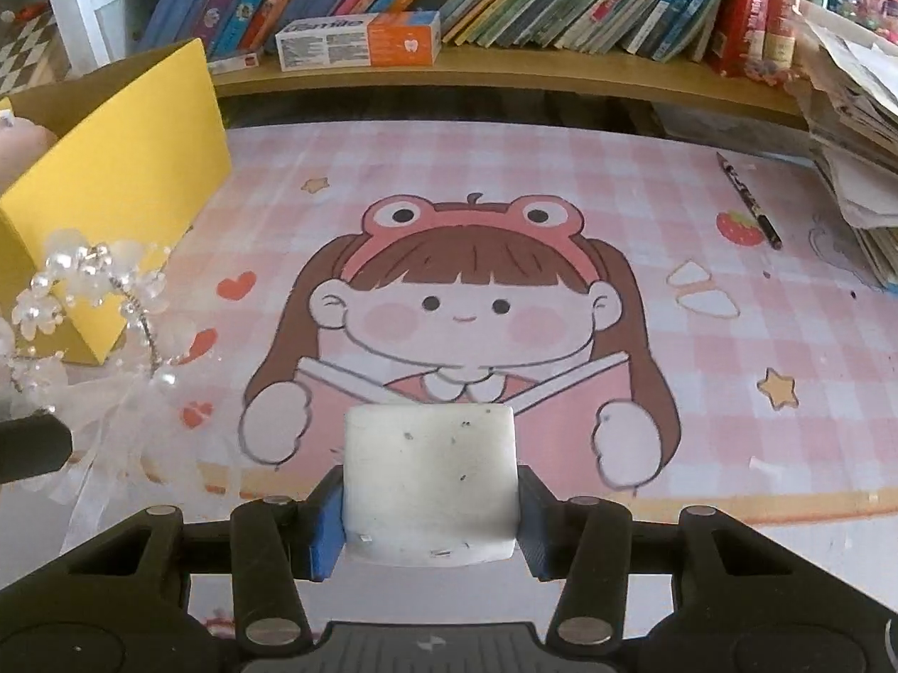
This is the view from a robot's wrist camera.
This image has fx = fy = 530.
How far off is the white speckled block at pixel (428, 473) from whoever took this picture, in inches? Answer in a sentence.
The depth of the white speckled block at pixel (428, 473) is 5.2 inches.
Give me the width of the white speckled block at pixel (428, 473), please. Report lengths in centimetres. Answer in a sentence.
The span of the white speckled block at pixel (428, 473) from edge to edge is 4.4 centimetres.
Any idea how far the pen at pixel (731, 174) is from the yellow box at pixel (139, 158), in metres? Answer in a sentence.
Measured in 3D, the distance from the pen at pixel (731, 174) to the yellow box at pixel (139, 158) is 0.429 metres.
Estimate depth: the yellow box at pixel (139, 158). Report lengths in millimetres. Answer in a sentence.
From the viewpoint of this photo, the yellow box at pixel (139, 158) is 278 millimetres away.
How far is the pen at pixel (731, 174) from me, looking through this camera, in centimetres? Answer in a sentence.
The pen at pixel (731, 174) has a depth from the camera of 35.7 centimetres.
